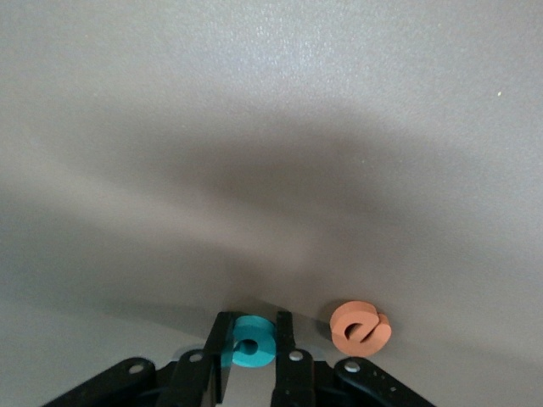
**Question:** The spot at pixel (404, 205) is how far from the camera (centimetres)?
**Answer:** Approx. 13.5 centimetres.

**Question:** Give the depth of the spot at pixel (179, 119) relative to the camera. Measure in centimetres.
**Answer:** Approx. 12.9 centimetres.

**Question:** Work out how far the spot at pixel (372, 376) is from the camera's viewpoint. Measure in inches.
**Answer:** Approx. 4.1 inches.

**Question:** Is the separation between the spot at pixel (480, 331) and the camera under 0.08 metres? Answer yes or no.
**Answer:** No.

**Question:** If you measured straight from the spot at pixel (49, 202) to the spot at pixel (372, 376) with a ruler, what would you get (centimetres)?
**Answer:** Approx. 14.7 centimetres.

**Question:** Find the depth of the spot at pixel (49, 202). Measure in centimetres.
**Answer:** Approx. 14.3 centimetres.

